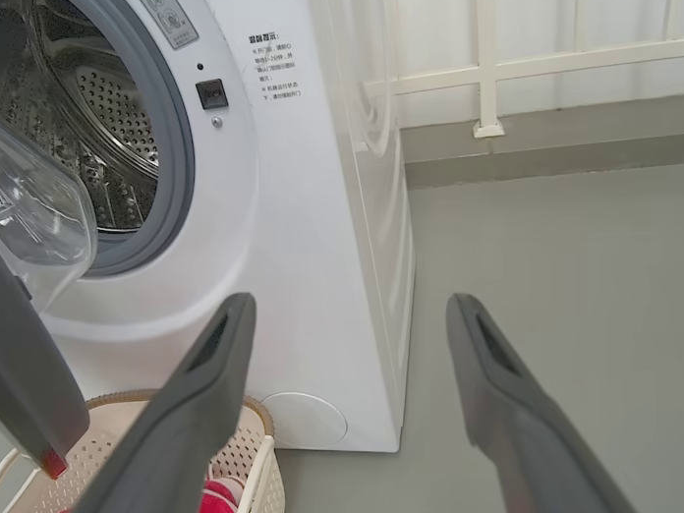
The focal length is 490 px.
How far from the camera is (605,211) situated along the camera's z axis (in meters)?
1.057

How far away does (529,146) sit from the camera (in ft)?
4.057

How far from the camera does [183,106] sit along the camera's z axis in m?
0.425

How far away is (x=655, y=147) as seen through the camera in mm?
1162

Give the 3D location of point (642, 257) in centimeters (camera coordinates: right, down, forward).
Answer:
(55.7, 0.4, 90.4)

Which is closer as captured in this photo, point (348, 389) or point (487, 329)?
point (487, 329)

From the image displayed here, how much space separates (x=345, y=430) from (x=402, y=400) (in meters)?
0.097

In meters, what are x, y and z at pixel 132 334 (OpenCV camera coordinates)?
(-0.254, 0.094, 0.568)

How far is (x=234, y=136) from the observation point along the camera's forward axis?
429mm

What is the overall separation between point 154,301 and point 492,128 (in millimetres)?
1046

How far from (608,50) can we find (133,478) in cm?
144.0

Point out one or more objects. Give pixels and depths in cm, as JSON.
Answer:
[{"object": "steel drum", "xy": [82, 101], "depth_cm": 83.8}]

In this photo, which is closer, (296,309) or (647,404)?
(296,309)

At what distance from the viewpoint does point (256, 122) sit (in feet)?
1.305

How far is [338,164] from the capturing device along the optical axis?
16.12 inches

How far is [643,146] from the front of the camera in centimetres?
116.7

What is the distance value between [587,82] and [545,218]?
22.12 inches

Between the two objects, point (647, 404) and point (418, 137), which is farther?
point (418, 137)
